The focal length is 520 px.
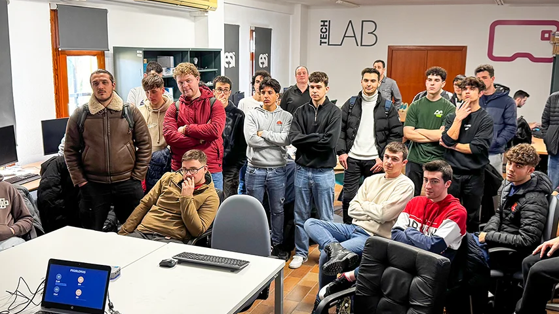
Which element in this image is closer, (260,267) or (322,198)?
(260,267)

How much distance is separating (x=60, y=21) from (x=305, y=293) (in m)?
4.21

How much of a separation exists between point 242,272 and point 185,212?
920mm

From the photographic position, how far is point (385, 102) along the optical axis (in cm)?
479

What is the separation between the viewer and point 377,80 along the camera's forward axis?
187 inches

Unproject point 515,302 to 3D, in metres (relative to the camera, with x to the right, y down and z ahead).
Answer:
(1.66, 1.03, 3.62)

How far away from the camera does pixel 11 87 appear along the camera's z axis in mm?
5464

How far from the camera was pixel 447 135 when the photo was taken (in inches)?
174

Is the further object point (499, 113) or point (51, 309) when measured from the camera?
point (499, 113)

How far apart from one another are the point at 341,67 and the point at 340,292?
9.60 meters

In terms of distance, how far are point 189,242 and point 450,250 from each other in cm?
175

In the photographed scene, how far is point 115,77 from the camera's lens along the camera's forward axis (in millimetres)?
6922

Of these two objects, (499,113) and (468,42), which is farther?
(468,42)

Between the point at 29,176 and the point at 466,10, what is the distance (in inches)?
357

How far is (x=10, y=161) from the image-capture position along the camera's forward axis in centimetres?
504

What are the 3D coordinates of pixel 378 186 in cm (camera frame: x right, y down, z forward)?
(74, 22, 387)

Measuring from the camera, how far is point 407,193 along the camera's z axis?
3668mm

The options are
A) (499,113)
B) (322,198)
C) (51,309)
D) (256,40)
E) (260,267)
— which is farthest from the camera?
(256,40)

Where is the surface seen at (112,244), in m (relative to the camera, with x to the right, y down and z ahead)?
(-1.03, 0.54, 3.26)

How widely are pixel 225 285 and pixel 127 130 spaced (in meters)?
1.97

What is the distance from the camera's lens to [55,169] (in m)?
4.47

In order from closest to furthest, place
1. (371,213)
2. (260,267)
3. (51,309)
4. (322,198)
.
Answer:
(51,309) < (260,267) < (371,213) < (322,198)

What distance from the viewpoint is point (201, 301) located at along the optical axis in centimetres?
248
